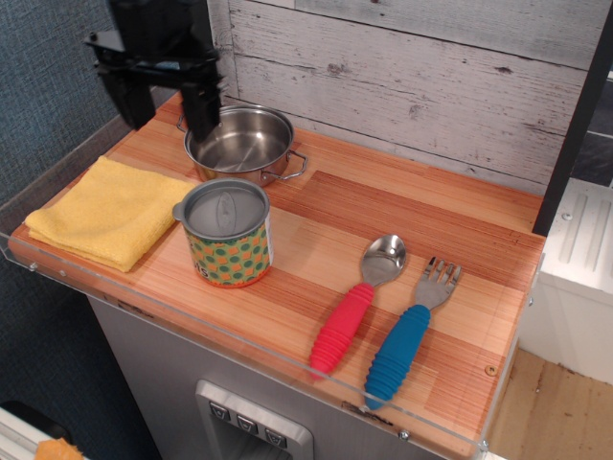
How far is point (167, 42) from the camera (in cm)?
37.8
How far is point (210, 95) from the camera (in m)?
0.39
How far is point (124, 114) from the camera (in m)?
0.42
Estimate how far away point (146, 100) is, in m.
0.44
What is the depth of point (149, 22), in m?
0.36
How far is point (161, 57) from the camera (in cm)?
37.5
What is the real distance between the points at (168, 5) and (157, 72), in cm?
4.6
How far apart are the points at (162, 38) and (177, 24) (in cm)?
1.9
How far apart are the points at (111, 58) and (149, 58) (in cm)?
4.1
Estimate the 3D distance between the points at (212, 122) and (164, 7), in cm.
8.6
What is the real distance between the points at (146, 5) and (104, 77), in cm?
7.3
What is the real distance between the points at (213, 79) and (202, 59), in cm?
1.6
